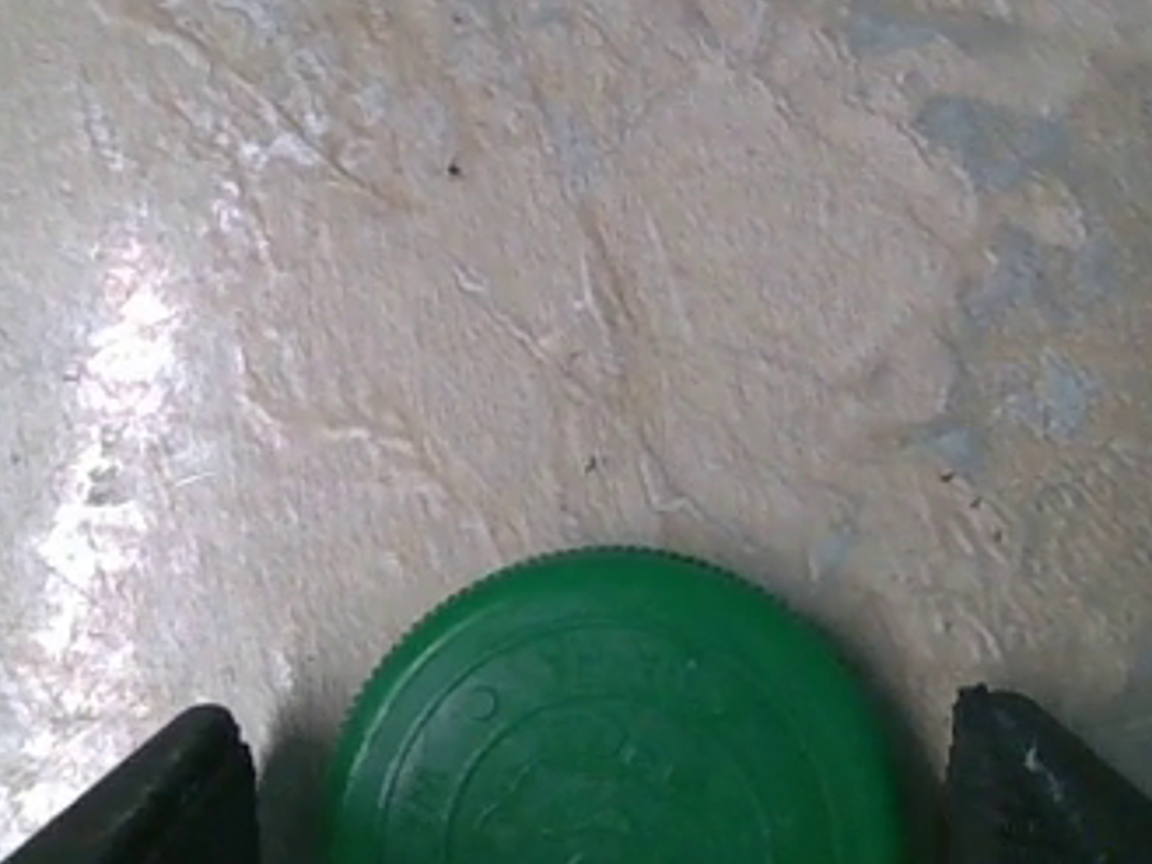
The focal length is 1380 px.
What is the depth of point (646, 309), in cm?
10.5
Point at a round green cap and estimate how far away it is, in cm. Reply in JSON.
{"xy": [618, 802], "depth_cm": 9.2}
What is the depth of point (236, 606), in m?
0.102
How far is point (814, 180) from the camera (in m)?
0.106
